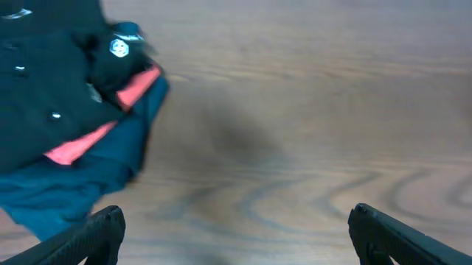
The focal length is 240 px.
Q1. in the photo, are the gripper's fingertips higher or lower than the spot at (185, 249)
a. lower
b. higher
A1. b

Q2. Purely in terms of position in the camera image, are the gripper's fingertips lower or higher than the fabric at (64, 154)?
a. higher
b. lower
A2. b

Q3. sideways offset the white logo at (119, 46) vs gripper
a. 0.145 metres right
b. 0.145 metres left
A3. b

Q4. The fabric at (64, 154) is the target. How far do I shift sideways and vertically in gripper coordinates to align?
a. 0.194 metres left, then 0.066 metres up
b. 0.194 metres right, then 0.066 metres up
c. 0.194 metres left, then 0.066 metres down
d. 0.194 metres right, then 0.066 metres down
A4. c

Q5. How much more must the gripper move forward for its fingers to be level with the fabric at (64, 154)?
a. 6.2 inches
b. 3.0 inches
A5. a

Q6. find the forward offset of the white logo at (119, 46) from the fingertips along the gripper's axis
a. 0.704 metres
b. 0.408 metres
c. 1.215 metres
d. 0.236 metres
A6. d

